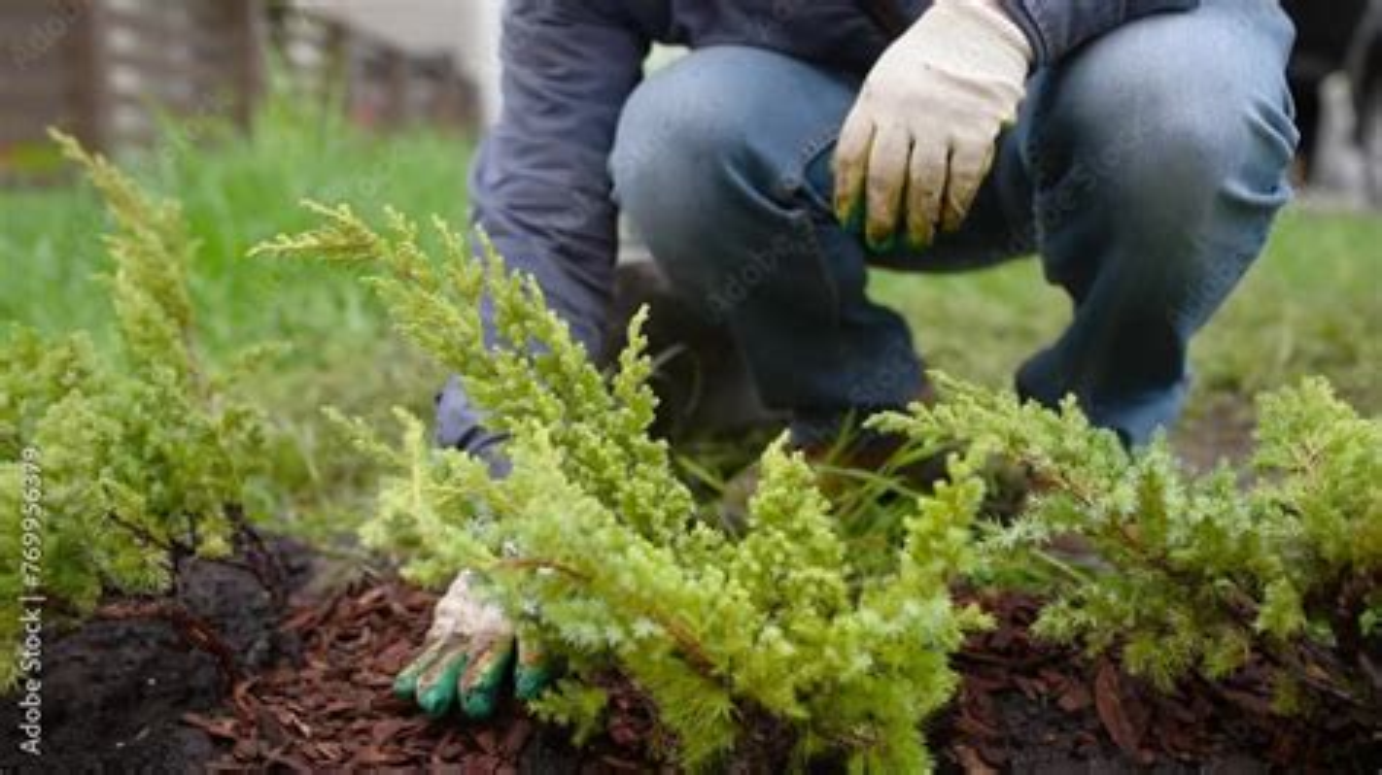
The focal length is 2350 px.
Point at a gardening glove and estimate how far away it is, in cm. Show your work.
Position in the image: (470, 657)
Endpoints: (395, 689), (517, 639)
Size in the image = sqrt((517 - 395)^2 + (689 - 639)^2) = 132 px
Real size ≈ 9.5 cm
Depth = focal length * real size / size in the image = 2350 * 9.5 / 132 = 169.1 cm
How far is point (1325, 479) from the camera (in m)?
1.531
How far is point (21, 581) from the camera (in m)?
1.607
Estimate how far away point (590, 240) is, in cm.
201.1
